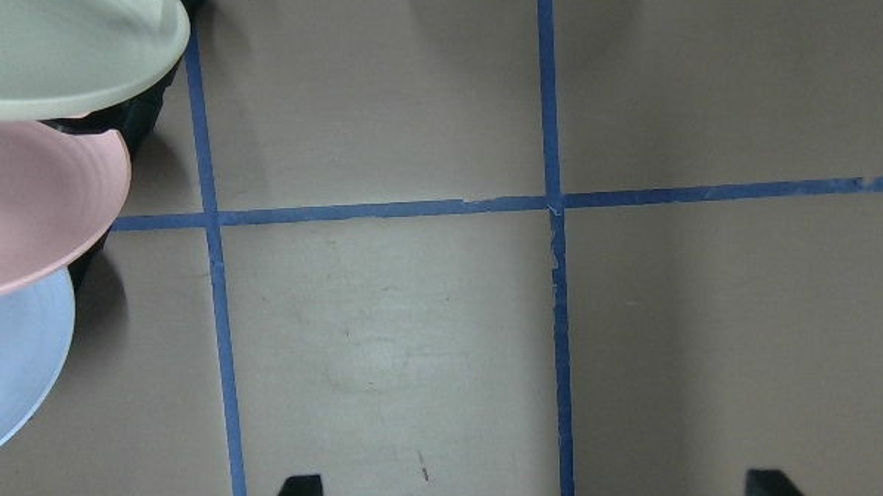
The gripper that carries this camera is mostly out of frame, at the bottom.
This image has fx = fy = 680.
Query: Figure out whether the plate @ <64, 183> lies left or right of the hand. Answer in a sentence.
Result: That's left.
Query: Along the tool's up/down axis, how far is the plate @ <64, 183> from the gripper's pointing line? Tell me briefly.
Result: Roughly 6.3 cm up.
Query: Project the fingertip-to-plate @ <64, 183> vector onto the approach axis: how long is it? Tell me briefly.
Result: Roughly 28.2 cm ahead of the tips.
